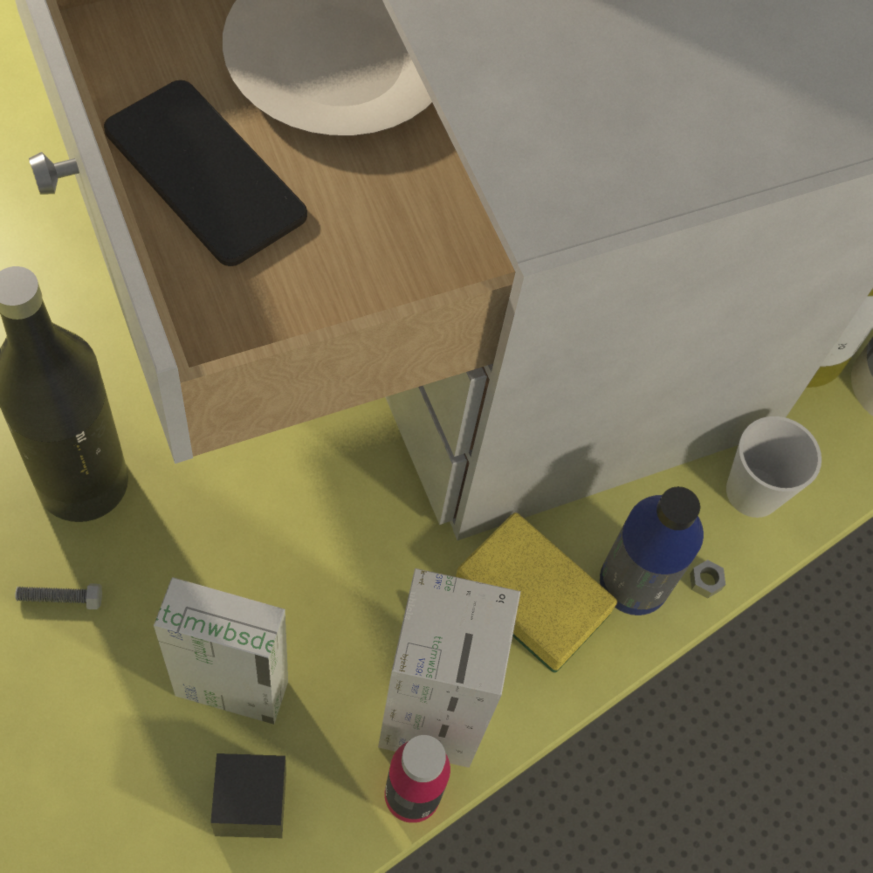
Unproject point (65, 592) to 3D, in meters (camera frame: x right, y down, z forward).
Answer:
(-0.296, 0.124, 1.102)

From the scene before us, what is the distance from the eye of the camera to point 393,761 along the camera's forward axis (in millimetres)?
988

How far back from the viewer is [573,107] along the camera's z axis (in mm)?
864

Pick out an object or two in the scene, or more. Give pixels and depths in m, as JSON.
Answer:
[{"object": "cup", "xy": [773, 463], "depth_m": 1.200}, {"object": "plate", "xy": [323, 64], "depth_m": 1.024}]

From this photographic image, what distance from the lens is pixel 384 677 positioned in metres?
1.107

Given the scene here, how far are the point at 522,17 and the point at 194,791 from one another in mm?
614

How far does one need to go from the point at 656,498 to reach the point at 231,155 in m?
0.406

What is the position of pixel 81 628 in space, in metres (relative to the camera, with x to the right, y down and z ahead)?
(-0.284, 0.153, 1.104)

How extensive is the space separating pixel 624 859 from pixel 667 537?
1087mm

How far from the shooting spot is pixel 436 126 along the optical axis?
1.011m

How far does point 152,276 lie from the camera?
82.4 centimetres

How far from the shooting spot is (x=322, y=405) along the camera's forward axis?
0.887m

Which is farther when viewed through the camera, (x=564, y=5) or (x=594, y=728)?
(x=594, y=728)

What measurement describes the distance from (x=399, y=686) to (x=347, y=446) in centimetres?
31.7

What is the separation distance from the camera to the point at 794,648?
7.029 feet

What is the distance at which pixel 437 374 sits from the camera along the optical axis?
911 millimetres

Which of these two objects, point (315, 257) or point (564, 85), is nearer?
point (564, 85)
